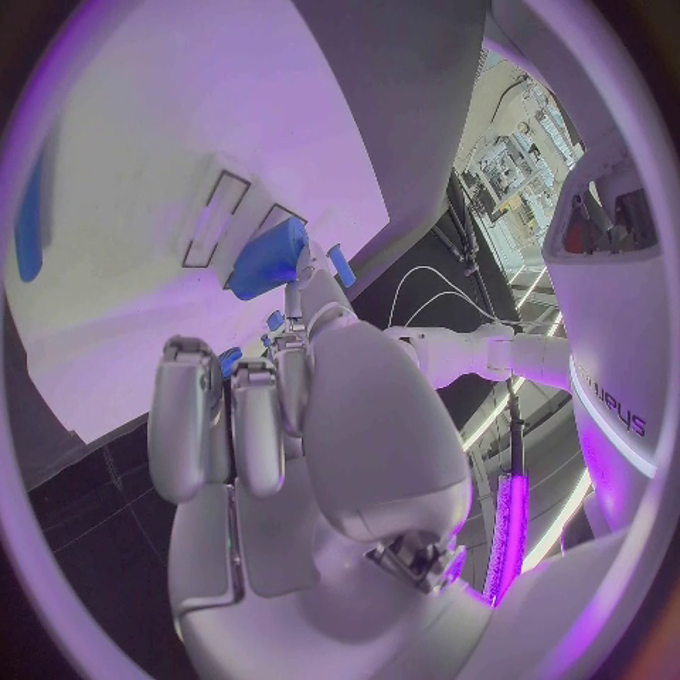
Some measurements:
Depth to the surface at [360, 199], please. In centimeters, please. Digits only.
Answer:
18.6
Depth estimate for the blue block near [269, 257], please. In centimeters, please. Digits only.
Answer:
11.1
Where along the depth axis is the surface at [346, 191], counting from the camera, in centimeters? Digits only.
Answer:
16.1
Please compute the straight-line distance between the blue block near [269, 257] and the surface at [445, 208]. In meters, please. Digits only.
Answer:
0.664
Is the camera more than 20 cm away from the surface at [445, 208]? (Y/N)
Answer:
Y.
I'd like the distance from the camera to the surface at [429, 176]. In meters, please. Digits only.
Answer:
0.237
